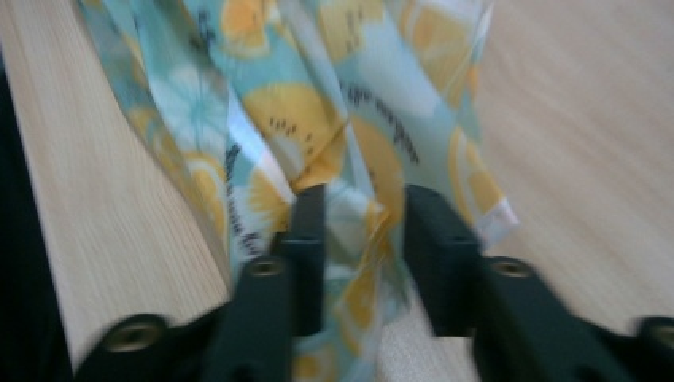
- cloth visible? Answer yes or no.
- yes
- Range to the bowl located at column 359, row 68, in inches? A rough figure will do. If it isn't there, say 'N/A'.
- N/A
- Say the depth of the spot at pixel column 367, row 199. Measure in inches. A rough figure will do.
- Depth: 4 in.
